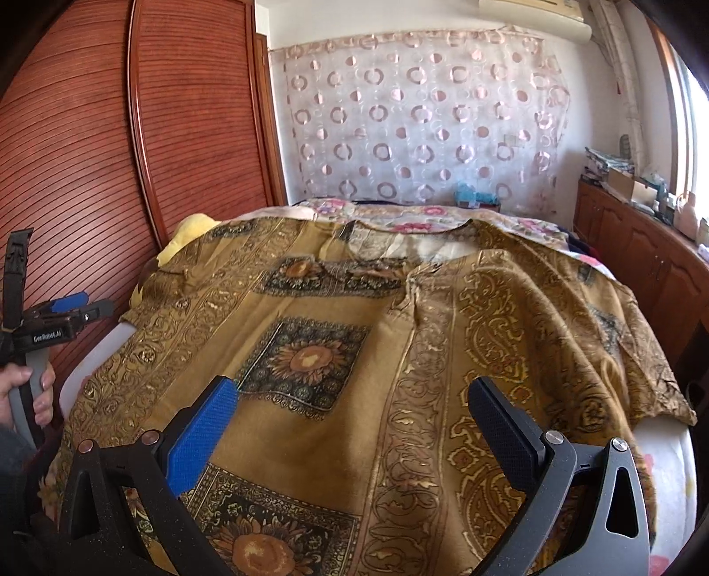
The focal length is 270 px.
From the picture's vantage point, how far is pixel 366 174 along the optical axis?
1.96m

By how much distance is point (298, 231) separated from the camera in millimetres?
406

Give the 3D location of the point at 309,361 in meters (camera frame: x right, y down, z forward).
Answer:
(-0.036, 0.047, 0.216)

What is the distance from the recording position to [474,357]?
198mm

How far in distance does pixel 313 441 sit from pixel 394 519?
0.233 ft

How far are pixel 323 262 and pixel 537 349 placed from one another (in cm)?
26.1

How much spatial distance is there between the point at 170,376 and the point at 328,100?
7.149 feet

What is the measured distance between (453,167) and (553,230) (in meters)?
0.96

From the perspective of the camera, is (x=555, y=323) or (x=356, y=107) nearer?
(x=555, y=323)

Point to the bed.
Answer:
(664, 448)

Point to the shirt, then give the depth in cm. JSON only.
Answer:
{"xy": [354, 355], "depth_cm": 21.5}

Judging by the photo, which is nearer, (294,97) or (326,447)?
(326,447)

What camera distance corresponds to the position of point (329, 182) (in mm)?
2084

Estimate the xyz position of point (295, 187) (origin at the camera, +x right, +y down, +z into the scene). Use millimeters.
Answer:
(-514, -1003, 2195)

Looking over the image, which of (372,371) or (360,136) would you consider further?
(360,136)

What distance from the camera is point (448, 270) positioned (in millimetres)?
292

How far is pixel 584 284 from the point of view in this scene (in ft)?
0.83

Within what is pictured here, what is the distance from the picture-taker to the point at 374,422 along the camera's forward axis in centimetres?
15.5

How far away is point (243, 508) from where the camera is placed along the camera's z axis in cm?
11.4
